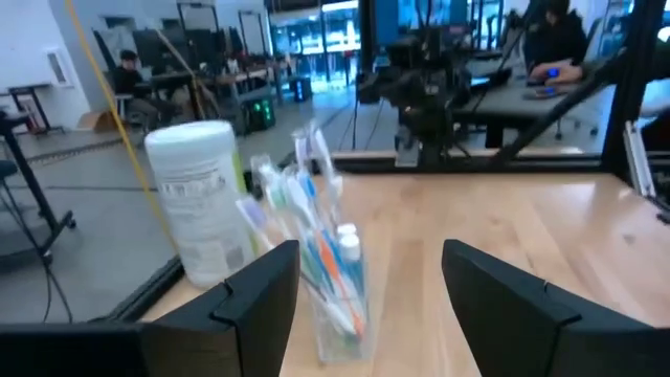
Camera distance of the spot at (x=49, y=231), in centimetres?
235.1 cm
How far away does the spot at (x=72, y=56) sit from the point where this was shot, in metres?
5.211 m
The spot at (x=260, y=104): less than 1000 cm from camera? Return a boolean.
True
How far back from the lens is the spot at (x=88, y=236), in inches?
99.5 in
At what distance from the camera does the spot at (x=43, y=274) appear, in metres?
2.076 m
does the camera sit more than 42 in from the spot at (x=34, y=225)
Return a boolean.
True
